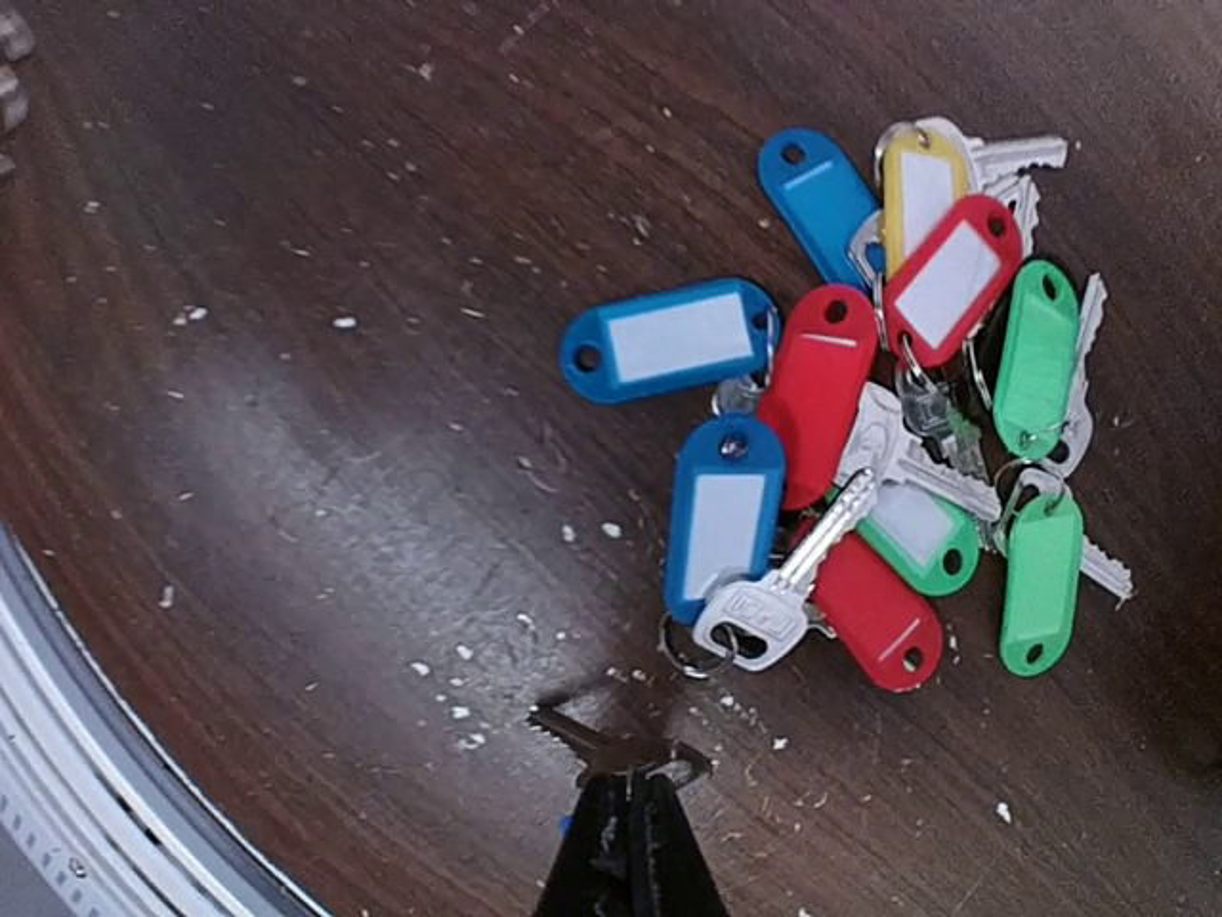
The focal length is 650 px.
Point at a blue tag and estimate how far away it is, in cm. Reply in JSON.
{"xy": [732, 463], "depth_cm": 12.3}
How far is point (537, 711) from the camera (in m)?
0.15
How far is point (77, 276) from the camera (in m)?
0.16
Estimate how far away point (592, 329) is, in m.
0.14
